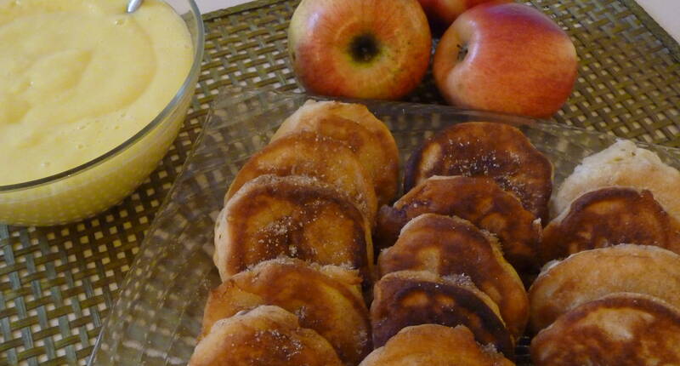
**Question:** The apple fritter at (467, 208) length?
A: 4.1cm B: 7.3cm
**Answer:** B

